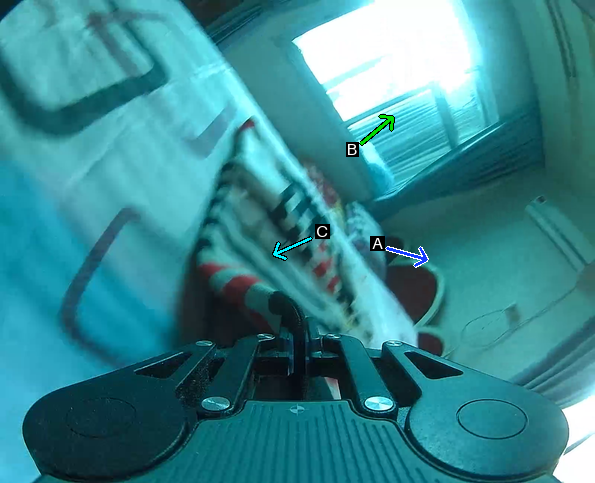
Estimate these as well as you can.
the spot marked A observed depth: 2.2m
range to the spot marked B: 3.2m
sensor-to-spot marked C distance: 0.3m
